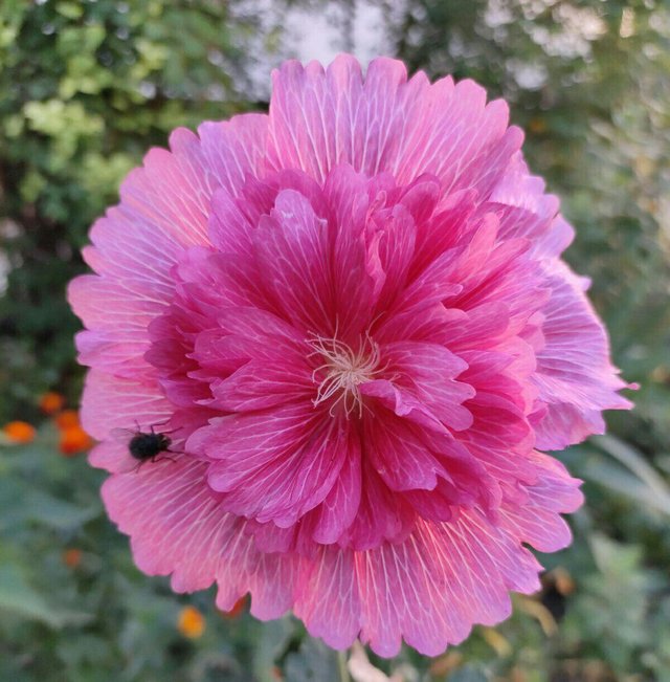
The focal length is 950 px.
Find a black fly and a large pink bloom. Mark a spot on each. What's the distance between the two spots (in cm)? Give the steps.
Black fly: pixel (147, 445), depth ≈ 13.4 cm
Large pink bloom: pixel (345, 358), depth ≈ 13.9 cm
Difference in the image plane ≈ 3.1 cm
Depth difference = 13.9 - 13.4 = 0.5 cm
Straight-line distance = √(difference in the image plane² + depth difference²) = √(3.1² + 0.5²) = 3.1 cm
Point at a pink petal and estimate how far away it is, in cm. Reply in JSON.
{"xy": [573, 368], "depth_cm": 14.4}
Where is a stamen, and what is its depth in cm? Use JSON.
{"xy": [343, 371], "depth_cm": 13.8}
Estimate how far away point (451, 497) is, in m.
0.129
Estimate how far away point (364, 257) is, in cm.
12.8
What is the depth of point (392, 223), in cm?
12.6
